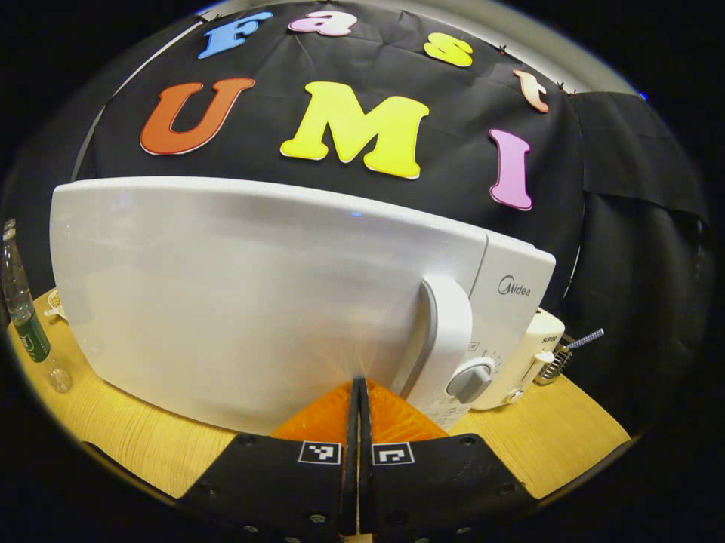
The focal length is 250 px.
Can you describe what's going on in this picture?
A gripper with orange fingers is in front of a white microwave on a wooden table, with colourful letters on a black cloth behind it.

quick q: the microwave at column 260, row 302 farther from cam than the point at column 371, row 133? Yes or no?
no

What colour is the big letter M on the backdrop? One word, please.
Yellow

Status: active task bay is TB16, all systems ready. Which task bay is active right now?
TB16

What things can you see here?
Microwave, toaster, plastic bottle, colourful letters, black cloth, table, gripper

